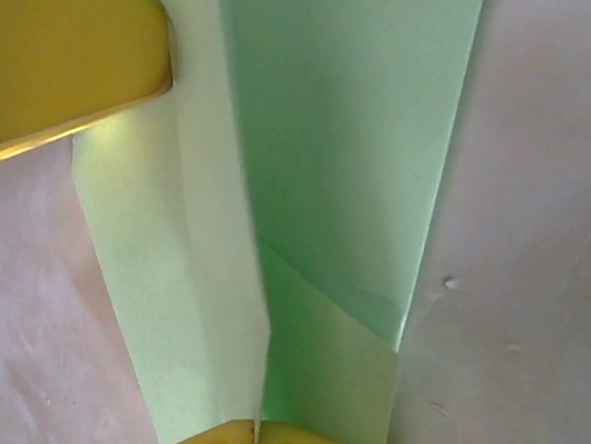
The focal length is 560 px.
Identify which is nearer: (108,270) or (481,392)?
(481,392)

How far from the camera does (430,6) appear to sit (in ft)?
0.245

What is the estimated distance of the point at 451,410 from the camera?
7.5 cm

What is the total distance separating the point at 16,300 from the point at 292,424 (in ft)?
0.382

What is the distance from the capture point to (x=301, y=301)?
0.299 feet

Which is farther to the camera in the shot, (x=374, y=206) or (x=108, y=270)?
(x=108, y=270)

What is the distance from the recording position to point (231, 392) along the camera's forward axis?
104 mm

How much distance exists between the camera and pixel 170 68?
0.328ft

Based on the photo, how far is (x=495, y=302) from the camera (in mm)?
71

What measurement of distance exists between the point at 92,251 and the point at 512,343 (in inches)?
4.00

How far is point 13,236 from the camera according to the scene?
0.167 meters

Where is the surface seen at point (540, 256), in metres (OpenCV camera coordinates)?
(0.029, 0.004, 0.067)

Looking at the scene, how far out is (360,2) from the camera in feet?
0.268

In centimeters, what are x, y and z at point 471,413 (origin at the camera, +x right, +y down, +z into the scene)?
(2.3, 2.5, 7.3)

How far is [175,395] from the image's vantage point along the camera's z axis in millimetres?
116

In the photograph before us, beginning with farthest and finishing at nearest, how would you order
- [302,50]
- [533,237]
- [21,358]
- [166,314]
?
[21,358] → [166,314] → [302,50] → [533,237]

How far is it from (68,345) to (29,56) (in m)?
0.094

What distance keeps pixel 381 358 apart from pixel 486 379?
0.60 inches

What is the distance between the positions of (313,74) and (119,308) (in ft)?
0.243

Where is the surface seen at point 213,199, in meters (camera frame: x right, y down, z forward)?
(-0.016, -0.004, 0.104)

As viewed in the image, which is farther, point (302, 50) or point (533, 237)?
point (302, 50)

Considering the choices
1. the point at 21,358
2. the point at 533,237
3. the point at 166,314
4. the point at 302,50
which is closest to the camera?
the point at 533,237

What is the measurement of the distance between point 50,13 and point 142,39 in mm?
17
